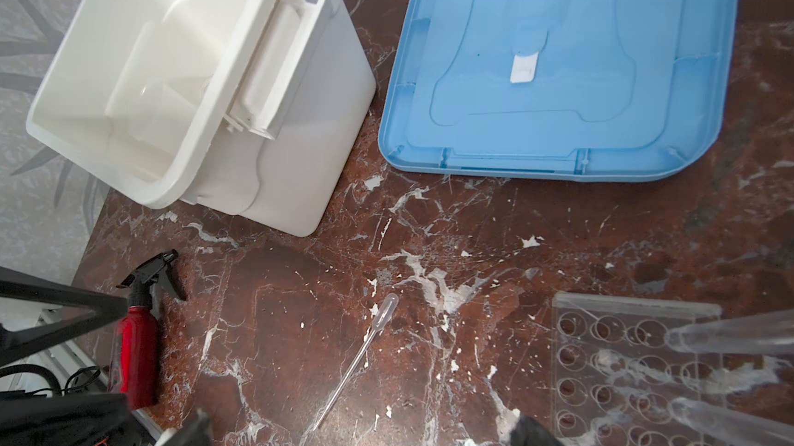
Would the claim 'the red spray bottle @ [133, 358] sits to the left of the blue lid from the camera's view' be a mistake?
No
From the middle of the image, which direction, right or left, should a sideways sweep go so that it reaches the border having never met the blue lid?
Left
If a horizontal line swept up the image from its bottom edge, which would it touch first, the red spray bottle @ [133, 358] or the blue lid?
The red spray bottle
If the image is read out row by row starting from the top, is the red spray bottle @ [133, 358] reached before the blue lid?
No
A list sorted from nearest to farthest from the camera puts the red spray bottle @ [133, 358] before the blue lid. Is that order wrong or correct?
Wrong
